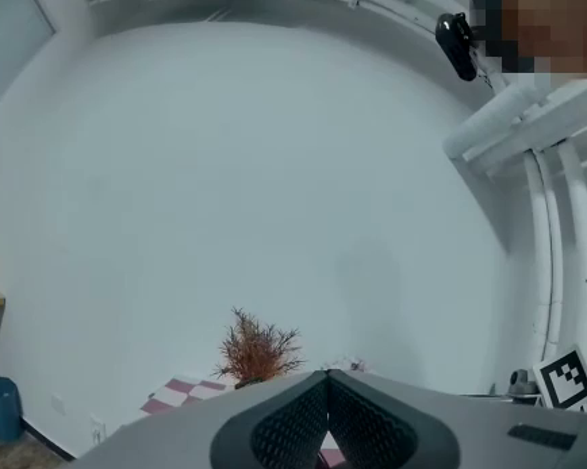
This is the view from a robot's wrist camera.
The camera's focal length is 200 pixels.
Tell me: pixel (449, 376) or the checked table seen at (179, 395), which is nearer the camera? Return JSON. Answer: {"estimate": "checked table seen at (179, 395)"}
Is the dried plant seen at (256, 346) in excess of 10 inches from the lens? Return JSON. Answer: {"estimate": true}
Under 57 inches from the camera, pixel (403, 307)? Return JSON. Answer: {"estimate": true}
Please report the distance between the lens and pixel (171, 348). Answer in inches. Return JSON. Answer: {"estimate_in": 21.8}
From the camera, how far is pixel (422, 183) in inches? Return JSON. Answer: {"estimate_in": 32.4}
